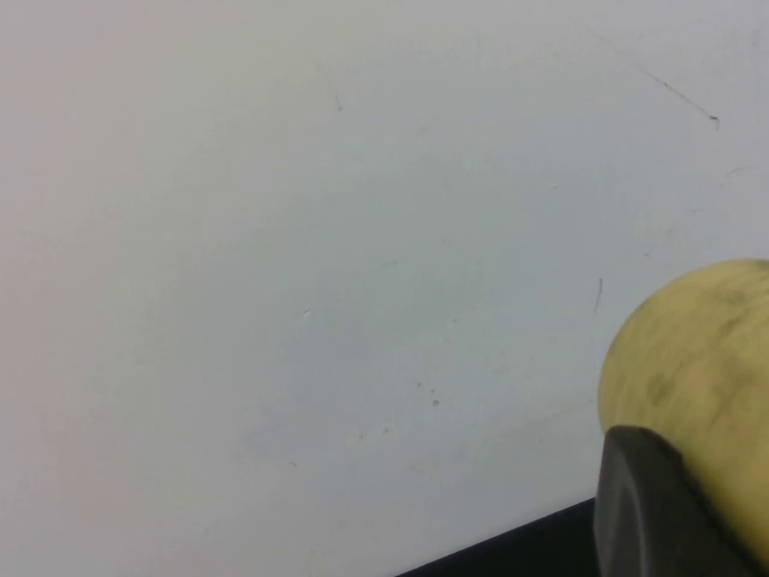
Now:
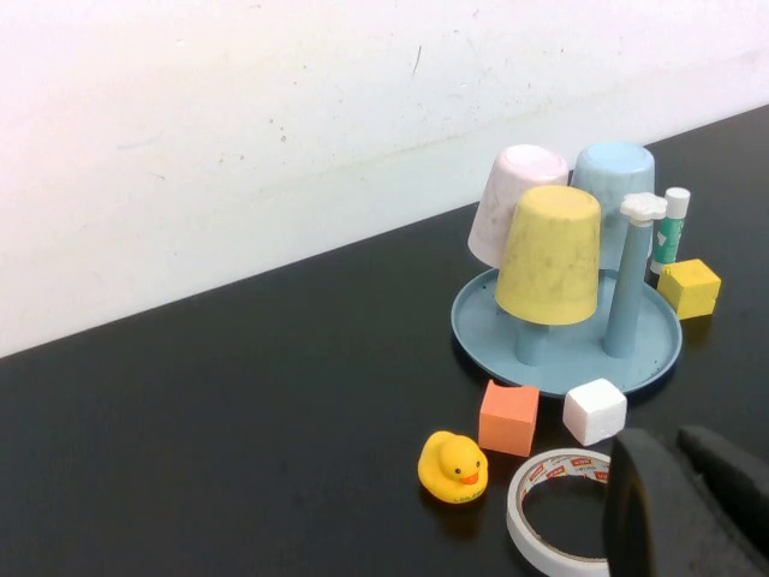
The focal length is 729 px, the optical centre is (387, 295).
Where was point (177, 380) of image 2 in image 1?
out of view
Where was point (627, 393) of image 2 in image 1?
out of view
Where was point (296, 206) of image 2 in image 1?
[458, 479]
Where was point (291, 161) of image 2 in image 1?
[448, 428]
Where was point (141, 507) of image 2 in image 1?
out of view
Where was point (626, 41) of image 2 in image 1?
out of view
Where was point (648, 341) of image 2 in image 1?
out of view
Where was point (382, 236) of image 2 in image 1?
[575, 508]
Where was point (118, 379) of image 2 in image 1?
out of view
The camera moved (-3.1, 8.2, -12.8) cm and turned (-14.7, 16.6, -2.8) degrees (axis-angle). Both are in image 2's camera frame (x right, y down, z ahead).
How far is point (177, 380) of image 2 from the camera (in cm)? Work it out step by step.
Same point in image 1: out of view, so can't triangulate
Depth: about 60.9 cm
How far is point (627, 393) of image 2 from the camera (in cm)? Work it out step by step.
Same point in image 1: out of view, so can't triangulate
Depth: about 58.9 cm
